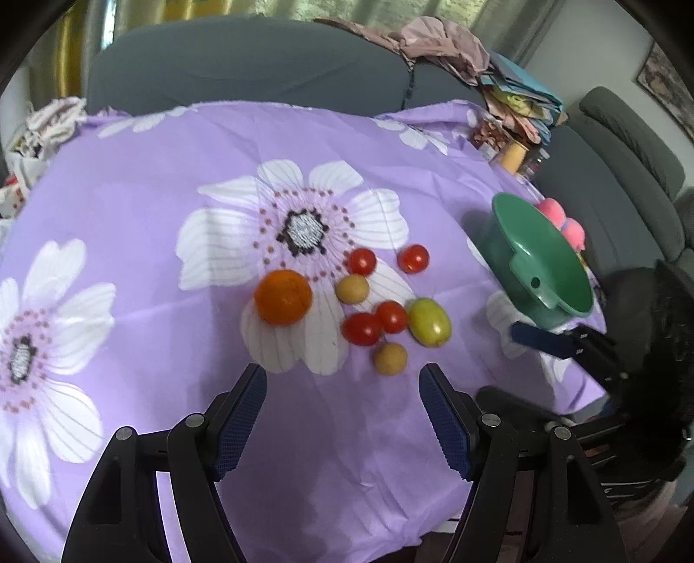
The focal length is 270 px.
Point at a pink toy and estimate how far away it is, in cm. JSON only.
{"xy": [559, 220], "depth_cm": 50.9}
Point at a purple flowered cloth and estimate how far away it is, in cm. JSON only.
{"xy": [129, 182], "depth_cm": 21.0}
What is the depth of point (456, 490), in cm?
13.7
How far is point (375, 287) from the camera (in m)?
0.25
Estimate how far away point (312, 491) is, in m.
0.12
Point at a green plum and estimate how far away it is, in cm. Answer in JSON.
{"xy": [429, 323], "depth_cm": 20.7}
